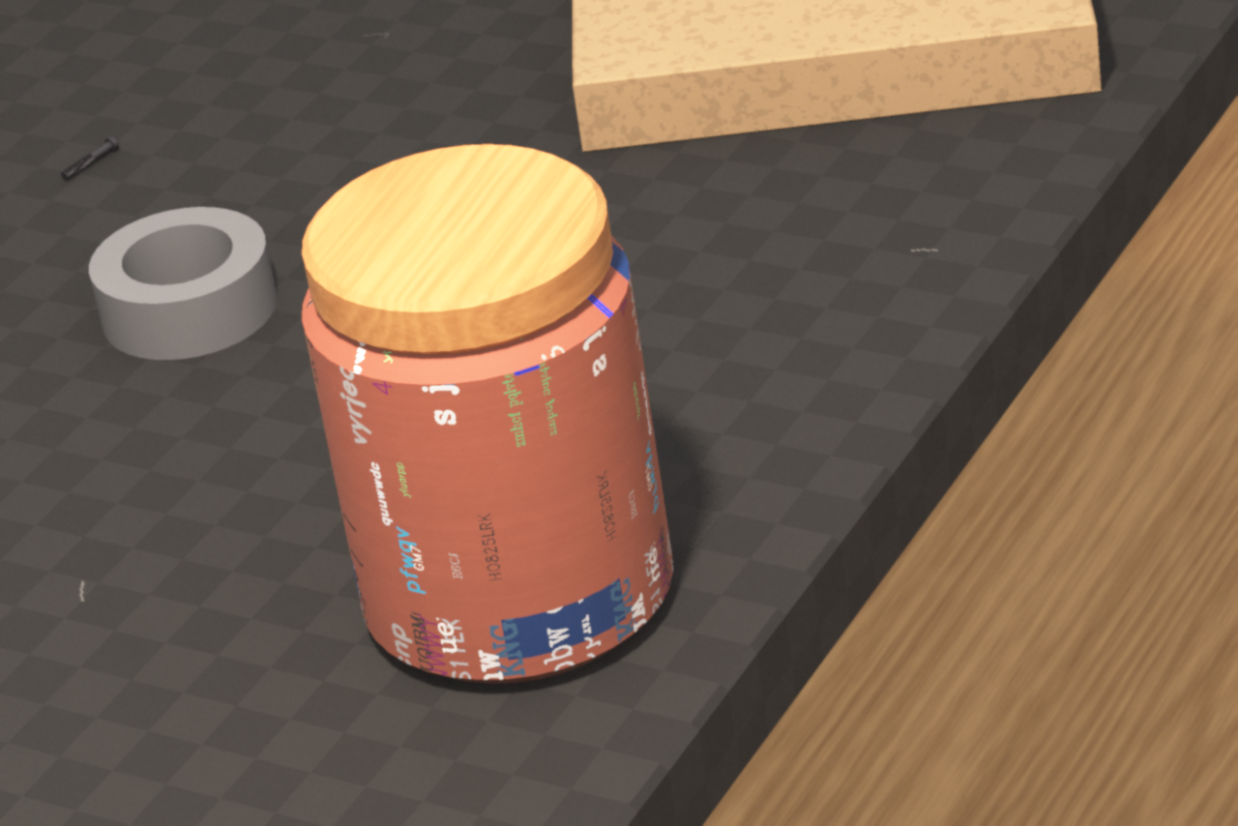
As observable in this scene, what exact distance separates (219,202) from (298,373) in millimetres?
103

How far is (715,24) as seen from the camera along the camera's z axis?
117.9 cm

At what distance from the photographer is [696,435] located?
1.045 metres

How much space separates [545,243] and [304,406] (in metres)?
0.181

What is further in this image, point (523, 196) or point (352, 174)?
point (352, 174)

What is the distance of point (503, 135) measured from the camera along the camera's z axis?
1189mm

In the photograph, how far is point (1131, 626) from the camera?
8.131 ft

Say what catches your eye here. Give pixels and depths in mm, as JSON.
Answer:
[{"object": "jar", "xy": [486, 412], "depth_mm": 915}]

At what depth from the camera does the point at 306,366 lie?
1097 mm

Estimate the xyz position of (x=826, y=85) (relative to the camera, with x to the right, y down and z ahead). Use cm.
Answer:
(6.1, -9.7, 116.2)

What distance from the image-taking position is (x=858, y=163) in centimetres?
114.9

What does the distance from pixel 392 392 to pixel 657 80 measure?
27.0 centimetres

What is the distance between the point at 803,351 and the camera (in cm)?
107.2

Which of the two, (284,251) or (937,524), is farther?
(937,524)

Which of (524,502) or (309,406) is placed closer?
(524,502)

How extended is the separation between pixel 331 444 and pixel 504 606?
0.188 ft

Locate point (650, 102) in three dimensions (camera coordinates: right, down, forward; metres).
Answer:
(0.009, -0.092, 1.165)

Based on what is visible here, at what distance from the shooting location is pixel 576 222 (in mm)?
923
